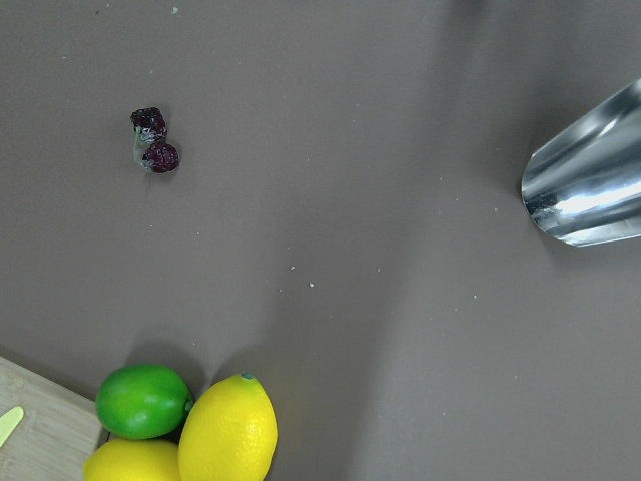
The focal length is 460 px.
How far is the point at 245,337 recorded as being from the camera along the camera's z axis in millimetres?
359

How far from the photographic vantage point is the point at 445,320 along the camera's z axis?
33.1 centimetres

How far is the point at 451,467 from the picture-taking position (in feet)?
1.081

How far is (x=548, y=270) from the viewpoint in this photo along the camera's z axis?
318mm

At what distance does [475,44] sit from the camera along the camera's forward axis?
32.7 cm

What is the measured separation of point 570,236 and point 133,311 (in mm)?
331

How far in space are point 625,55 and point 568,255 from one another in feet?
0.456

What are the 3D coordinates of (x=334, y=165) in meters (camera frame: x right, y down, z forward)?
(0.009, -0.055, 0.346)

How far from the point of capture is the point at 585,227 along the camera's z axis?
0.303 meters

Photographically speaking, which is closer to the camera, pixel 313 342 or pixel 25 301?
pixel 313 342

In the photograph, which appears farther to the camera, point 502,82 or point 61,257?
point 61,257

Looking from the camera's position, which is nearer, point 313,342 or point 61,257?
point 313,342

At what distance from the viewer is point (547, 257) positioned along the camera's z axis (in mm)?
318

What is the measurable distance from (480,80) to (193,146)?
0.724 ft

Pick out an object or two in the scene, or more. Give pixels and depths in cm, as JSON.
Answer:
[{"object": "cherries", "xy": [150, 140], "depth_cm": 35.9}, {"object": "metal scoop", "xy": [590, 190], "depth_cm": 29.9}]

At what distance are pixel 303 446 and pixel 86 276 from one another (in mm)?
225

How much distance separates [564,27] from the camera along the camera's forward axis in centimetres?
31.6

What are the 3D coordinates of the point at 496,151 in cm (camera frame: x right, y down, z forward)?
(12.2, -6.1, 32.4)
